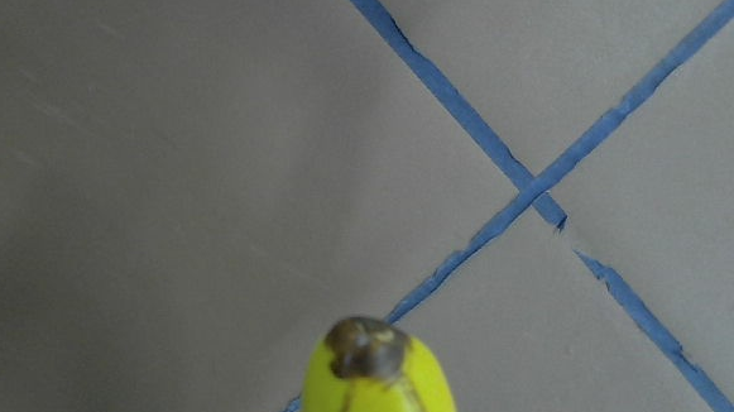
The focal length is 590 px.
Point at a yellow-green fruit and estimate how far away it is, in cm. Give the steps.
Location: (375, 394)
Endpoints: (303, 389), (449, 389)
Apparent size = 449 − 303 = 146 px
True size ≈ 4.0 cm
Distance from the camera = focal length × true size ÷ apparent size = 590 × 4.0 ÷ 146 = 16.2 cm
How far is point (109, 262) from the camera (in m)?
0.29
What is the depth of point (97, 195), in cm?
28.4
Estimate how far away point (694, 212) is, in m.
0.31
